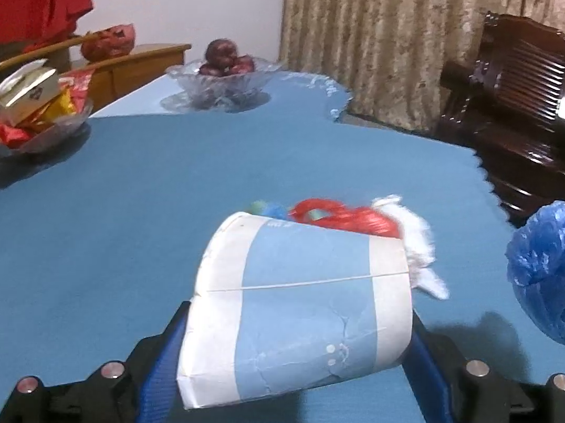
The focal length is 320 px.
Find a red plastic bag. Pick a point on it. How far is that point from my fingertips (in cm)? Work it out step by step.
Where the fingertips would meet: at (294, 303), depth ≈ 13.1 cm
Red plastic bag: at (365, 220), depth ≈ 22.9 cm
Forward = object depth − fingertip depth = 22.9 − 13.1 = 9.8 cm
Right of the fingertips ≈ 5.2 cm
Down from the fingertips ≈ -3.4 cm
Total distance = √(forward² + right² + down²) = √(9.8² + 5.2² + (-3.4)²) = 11.6 cm
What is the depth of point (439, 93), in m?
1.88
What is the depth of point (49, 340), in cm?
19.7
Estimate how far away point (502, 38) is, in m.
1.30
